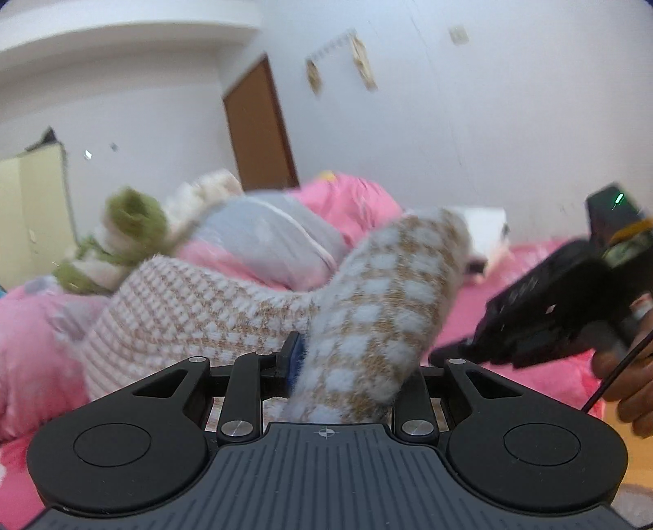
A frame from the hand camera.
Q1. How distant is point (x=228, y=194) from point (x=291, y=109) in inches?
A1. 65 in

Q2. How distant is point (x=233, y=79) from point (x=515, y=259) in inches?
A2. 109 in

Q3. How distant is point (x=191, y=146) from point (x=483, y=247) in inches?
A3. 102 in

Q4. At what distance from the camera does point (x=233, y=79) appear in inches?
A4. 92 in

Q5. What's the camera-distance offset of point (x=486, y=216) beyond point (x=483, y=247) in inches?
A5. 4 in

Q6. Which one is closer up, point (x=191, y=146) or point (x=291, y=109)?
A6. point (x=291, y=109)

